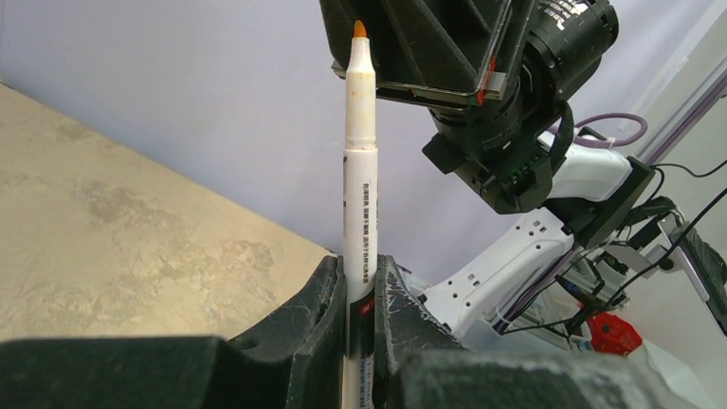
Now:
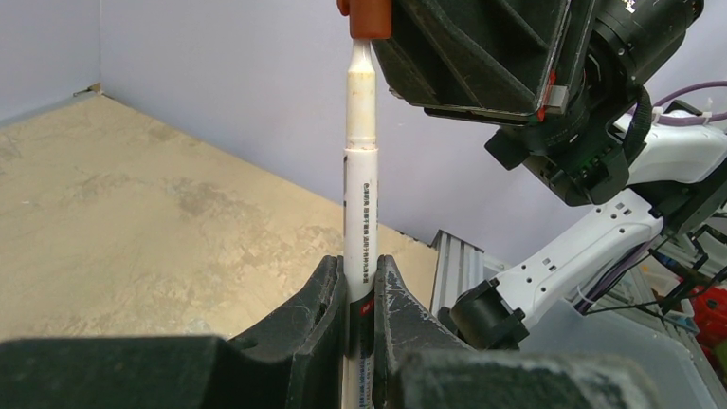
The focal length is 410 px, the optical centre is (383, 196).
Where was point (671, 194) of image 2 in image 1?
[580, 212]
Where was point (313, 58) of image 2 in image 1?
[251, 69]
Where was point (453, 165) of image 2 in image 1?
[386, 186]
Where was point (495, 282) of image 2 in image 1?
[422, 298]
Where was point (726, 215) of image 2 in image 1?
[621, 243]
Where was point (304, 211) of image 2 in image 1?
[231, 224]
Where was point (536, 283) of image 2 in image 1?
[461, 298]
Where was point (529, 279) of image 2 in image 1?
[455, 294]
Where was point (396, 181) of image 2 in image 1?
[329, 199]
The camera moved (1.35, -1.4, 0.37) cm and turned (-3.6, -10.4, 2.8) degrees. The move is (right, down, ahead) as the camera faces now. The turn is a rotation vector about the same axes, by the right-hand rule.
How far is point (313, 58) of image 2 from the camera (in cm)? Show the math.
Same point in image 1: (251, 69)
Lens distortion: small
Without the rotation = (251, 69) rotated by (3.6, 10.4, -2.8) degrees = (321, 51)
Parallax in x = 321 - 313 = 8 px, too small to triangulate
Estimated depth ≈ 69.6 cm
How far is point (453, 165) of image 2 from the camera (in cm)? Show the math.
Same point in image 1: (386, 186)
Lens distortion: small
Without the rotation = (386, 186) rotated by (3.6, 10.4, -2.8) degrees = (460, 158)
Parallax in x = 460 - 453 = 7 px, too small to triangulate
Estimated depth ≈ 74.1 cm
